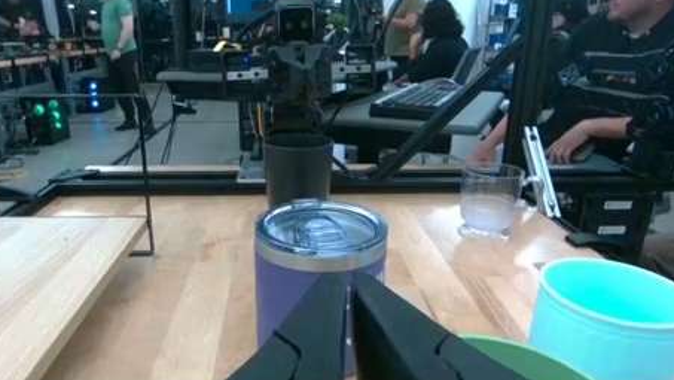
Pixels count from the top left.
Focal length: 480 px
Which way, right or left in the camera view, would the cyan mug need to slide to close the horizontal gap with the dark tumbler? left
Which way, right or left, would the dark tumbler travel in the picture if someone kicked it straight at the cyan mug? right
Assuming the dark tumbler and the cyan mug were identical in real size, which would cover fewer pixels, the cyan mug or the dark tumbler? the dark tumbler
